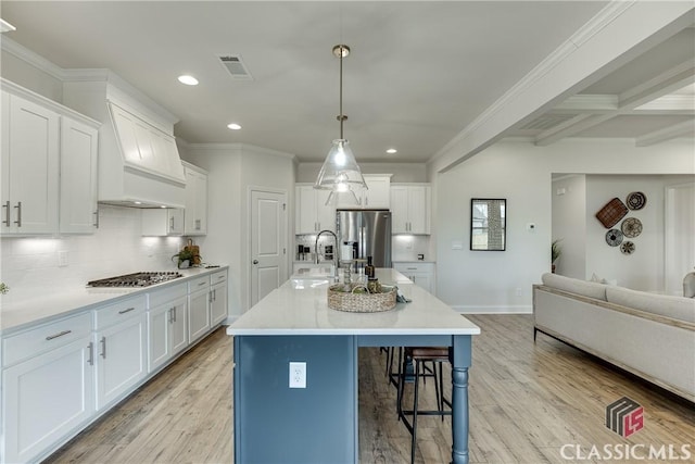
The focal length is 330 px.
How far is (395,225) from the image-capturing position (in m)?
6.00

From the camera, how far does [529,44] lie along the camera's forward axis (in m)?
2.32

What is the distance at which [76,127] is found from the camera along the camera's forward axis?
8.09 feet

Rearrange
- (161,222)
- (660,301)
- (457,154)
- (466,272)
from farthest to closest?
(466,272)
(457,154)
(161,222)
(660,301)

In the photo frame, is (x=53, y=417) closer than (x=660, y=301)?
Yes

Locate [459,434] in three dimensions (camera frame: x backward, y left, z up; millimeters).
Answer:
(-1717, -584, -1050)

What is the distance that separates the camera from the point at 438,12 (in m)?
2.00

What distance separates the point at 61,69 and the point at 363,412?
362cm

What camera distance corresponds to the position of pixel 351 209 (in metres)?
5.79

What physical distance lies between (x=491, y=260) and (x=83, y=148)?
5.47 meters

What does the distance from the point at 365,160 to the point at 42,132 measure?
15.1 feet

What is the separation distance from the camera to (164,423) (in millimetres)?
2375

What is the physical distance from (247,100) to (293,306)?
7.35ft

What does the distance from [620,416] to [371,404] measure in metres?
1.83

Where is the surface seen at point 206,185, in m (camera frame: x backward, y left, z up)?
(-4.82, 2.05, 0.68)

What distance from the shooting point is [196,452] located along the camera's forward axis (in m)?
2.05

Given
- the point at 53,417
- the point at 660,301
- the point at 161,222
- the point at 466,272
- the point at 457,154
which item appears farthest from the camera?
the point at 466,272

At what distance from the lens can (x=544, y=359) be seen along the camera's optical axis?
3564 mm

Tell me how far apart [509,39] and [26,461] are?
3.86 metres

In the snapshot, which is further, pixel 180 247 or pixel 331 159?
pixel 180 247

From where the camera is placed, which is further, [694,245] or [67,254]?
[694,245]

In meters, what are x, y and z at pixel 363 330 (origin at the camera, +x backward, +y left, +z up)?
(-1.65, -0.08, -0.49)

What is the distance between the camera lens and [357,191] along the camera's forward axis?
5.68m
